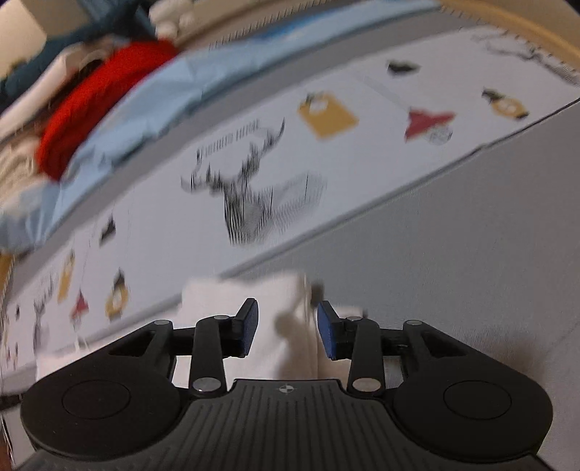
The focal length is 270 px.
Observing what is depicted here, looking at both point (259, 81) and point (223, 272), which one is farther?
point (259, 81)

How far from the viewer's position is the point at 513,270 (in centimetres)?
15.8

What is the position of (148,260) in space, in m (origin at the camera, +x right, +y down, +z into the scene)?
(-0.188, 0.025, 0.337)

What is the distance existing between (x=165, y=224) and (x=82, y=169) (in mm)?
563

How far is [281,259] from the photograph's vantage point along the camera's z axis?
9.95 inches

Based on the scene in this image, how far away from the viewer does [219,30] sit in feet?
2.836

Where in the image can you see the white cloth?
(286, 326)

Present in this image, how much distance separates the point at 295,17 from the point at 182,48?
0.495 meters

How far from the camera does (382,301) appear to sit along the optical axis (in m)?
0.195

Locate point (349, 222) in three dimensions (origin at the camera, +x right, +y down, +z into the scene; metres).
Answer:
(0.057, -0.018, 0.244)

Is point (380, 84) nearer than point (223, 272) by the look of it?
No

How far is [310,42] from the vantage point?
0.504 meters

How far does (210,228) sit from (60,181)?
78.6 cm

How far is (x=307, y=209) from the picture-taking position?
0.272 meters

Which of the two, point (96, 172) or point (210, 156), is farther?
point (96, 172)

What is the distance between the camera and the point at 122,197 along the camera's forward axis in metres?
0.488

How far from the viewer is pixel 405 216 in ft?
0.733

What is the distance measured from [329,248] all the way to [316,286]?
1.43 inches
